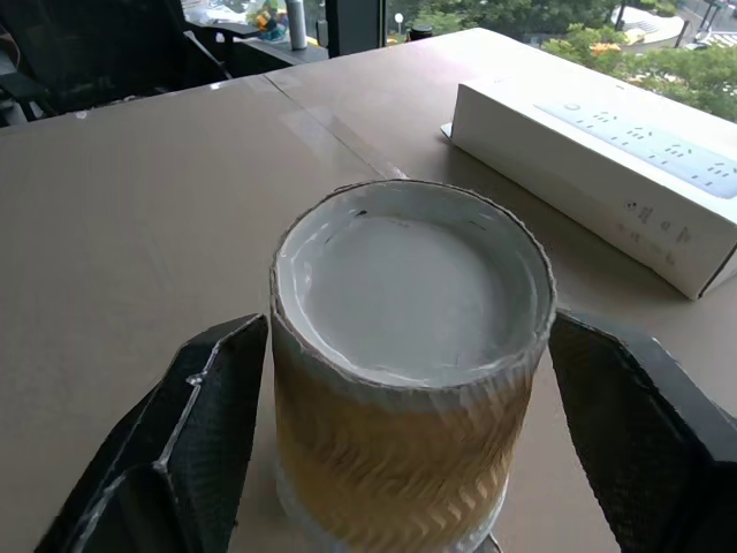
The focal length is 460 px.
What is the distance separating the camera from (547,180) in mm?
359

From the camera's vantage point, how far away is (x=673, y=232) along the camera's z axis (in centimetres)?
28.7

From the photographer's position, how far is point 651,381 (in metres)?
0.065

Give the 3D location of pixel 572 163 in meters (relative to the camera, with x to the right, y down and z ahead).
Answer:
(0.155, -0.084, 0.332)

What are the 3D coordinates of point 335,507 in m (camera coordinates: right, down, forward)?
(-0.005, 0.044, 0.087)

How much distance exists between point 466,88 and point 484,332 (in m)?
0.369

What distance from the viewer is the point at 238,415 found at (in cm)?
8.1

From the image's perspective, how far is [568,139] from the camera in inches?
12.95

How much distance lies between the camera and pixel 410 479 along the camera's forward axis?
0.078 metres

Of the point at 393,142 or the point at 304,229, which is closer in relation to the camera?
the point at 304,229

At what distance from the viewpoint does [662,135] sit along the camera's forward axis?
323 millimetres

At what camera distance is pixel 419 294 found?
0.085 metres

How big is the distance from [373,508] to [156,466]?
0.043m

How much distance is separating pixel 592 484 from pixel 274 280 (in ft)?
0.223

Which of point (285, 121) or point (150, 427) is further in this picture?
point (285, 121)

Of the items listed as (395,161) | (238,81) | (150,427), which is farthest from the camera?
(238,81)

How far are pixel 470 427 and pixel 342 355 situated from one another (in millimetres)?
24

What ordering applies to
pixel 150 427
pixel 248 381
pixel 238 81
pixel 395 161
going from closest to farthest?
pixel 150 427, pixel 248 381, pixel 395 161, pixel 238 81

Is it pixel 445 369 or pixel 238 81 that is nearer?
pixel 445 369

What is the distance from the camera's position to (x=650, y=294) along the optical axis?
0.299 metres

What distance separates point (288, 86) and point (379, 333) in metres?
0.556

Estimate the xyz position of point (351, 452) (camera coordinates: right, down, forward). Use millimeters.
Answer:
(-2, 30, 77)

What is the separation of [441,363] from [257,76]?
1.969ft
